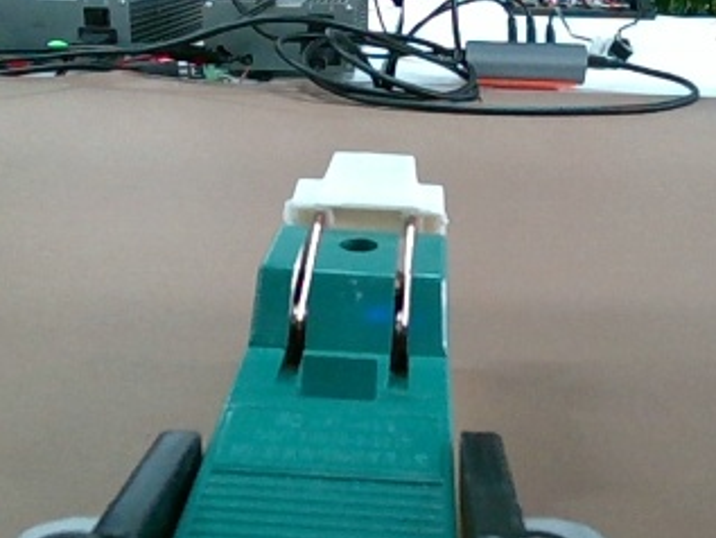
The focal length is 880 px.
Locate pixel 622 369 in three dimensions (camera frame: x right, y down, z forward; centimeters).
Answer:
(7.5, 2.8, 24.7)

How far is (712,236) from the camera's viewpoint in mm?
351

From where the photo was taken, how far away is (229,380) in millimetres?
241

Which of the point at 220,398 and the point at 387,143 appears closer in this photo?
the point at 220,398

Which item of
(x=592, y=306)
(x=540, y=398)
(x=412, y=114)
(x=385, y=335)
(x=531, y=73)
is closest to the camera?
(x=385, y=335)

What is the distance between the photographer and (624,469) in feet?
0.668

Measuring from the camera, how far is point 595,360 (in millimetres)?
251

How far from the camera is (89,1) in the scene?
0.696 meters

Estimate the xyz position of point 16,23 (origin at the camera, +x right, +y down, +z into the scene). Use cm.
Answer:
(-27.6, -19.9, 70.6)

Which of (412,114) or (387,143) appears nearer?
(387,143)

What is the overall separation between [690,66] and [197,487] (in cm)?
76.3

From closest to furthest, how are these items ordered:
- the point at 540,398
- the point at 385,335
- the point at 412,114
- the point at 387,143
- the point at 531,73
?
the point at 385,335, the point at 540,398, the point at 387,143, the point at 412,114, the point at 531,73

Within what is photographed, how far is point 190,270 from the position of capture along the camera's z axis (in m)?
0.313

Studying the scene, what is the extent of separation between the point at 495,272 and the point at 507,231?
43 millimetres

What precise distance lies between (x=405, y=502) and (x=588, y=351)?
0.131m

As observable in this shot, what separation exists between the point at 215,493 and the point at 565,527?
73mm

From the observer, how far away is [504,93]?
2.046 ft

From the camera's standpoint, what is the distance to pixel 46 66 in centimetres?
64.2

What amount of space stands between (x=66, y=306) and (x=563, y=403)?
157 mm

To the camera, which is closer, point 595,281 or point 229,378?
point 229,378

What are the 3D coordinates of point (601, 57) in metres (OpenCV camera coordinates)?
(0.231, -0.199, 0.804)

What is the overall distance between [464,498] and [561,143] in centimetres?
37.4

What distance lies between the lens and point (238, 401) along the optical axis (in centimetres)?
16.9
